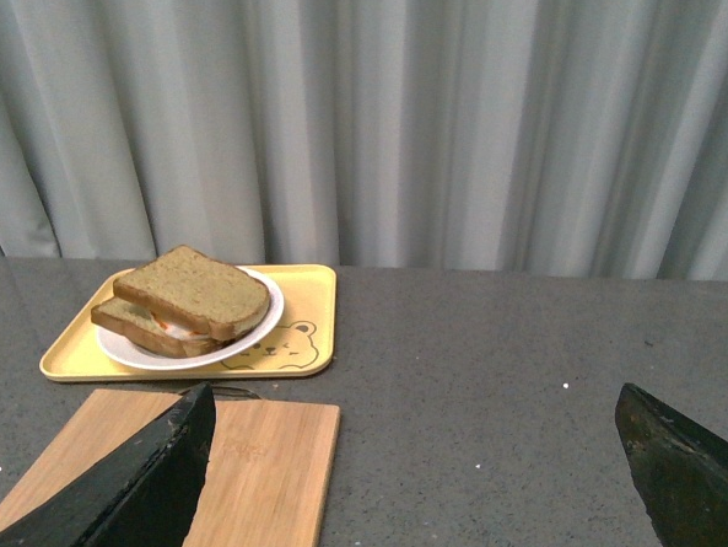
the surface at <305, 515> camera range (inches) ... 13.6
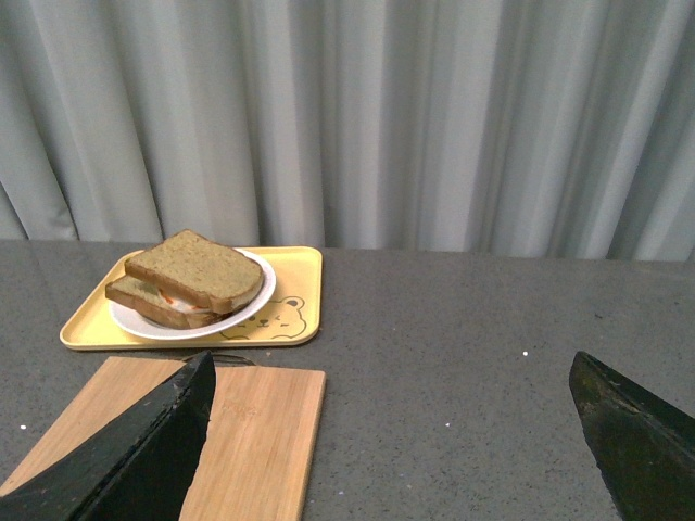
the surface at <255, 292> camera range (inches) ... 20.7
